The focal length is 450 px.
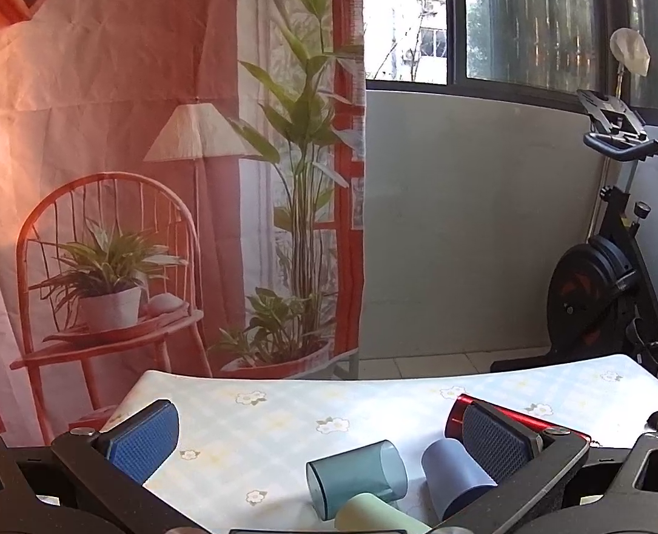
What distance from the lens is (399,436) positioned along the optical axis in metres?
0.53

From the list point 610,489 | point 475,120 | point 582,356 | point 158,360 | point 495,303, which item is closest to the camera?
point 610,489

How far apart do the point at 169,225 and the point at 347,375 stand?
0.72m

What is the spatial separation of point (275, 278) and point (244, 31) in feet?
1.90

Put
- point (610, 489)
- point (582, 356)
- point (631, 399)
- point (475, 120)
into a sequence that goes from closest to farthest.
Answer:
point (610, 489) < point (631, 399) < point (582, 356) < point (475, 120)

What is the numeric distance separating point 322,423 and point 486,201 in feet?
3.84

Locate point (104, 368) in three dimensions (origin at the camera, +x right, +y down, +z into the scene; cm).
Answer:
(-47.1, 20.6, 84.6)

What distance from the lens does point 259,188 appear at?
992 millimetres

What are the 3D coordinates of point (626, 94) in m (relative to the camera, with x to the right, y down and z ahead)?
(1.180, -0.707, 1.422)

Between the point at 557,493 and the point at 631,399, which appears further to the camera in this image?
the point at 631,399

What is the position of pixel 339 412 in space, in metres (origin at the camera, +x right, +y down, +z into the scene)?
(0.015, 0.192, 0.578)

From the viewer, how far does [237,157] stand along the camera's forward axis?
0.94 m

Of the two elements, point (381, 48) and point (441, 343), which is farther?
point (441, 343)

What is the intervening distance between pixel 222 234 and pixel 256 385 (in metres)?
0.42

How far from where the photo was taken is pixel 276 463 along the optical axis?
0.48 metres

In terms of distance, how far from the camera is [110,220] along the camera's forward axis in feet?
2.60

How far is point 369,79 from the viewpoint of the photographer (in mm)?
1424

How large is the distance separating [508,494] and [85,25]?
89.0 centimetres

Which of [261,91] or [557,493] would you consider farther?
[261,91]

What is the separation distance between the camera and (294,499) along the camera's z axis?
42.6 cm

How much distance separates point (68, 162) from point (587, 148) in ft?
5.35

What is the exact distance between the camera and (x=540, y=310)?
1.62m

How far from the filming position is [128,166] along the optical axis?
0.79 metres
